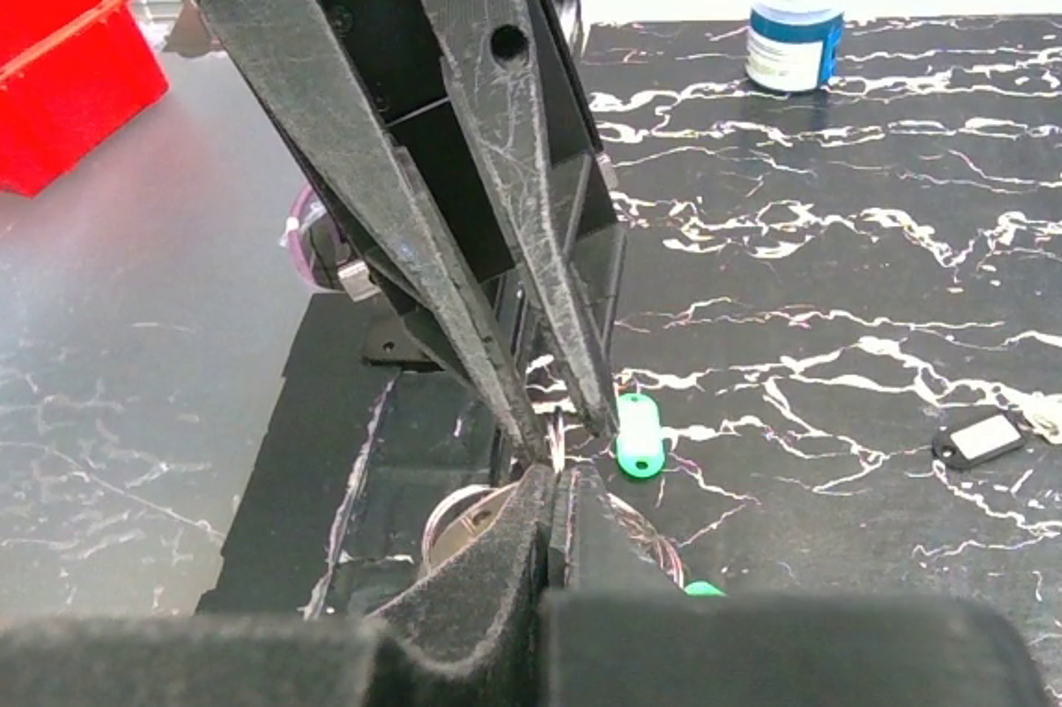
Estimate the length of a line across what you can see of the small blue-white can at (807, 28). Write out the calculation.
Actual size ≈ 6.2 cm
Edge pixels: (751, 19), (841, 34)
Size in pixels = √((841 - 751)² + (34 - 19)²) = 91 px
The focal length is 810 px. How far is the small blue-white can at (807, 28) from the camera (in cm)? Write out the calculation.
Depth = focal length × actual size / size in pixels = 810 × 6.2 / 91 = 55.2 cm
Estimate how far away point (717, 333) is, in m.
0.43
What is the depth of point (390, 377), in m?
0.43
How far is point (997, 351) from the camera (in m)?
0.41
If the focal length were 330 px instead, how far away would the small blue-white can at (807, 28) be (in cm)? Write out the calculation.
Depth = focal length × actual size / size in pixels = 330 × 6.2 / 91 = 22.5 cm
